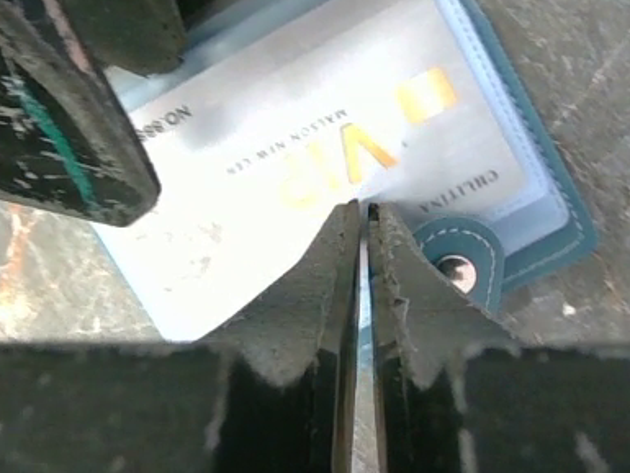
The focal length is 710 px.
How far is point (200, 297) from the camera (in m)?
0.162
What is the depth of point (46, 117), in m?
0.104
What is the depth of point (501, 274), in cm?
15.5
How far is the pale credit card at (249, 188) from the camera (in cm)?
16.0
